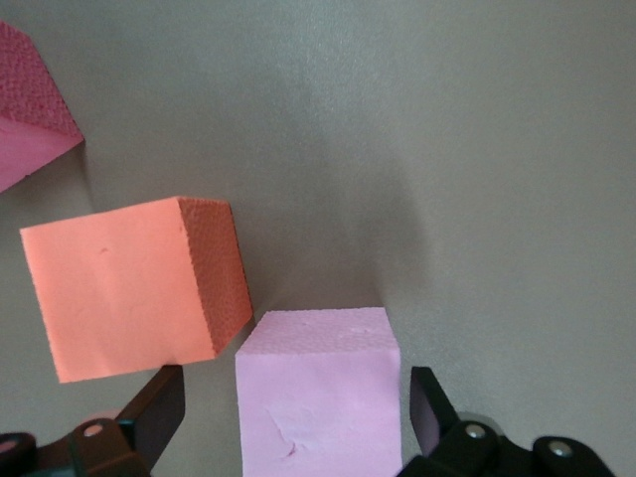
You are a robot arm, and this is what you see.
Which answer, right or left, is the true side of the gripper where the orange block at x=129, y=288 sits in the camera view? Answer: left
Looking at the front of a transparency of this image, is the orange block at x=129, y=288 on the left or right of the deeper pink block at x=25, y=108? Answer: right
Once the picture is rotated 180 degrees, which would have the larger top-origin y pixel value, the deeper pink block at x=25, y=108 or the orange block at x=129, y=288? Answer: the deeper pink block
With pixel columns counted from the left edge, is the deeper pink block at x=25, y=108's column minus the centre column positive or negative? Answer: negative
